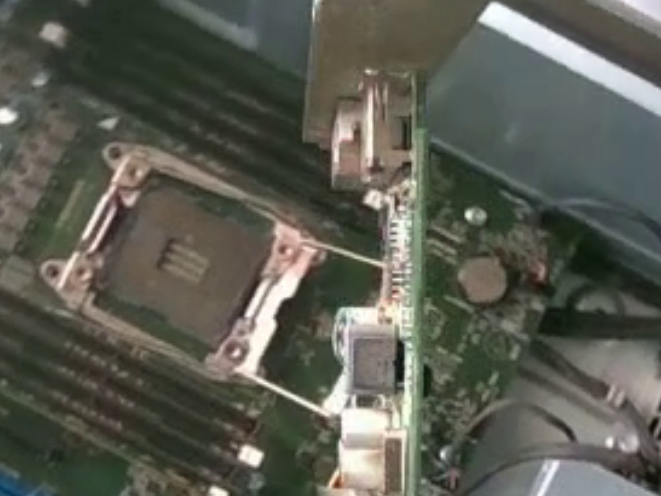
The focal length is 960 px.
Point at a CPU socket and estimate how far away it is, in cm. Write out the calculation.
Pixel: (187, 264)
Opposite edges: (91, 216), (277, 309)
Apparent size = sqrt((277 - 91)^2 + (309 - 216)^2) = 208 px
Real size: about 8.7 cm
Depth = focal length * real size / apparent size = 960 * 8.7 / 208 = 40.2 cm
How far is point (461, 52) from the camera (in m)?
0.294
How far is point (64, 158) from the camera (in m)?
0.396
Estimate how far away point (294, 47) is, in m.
0.373
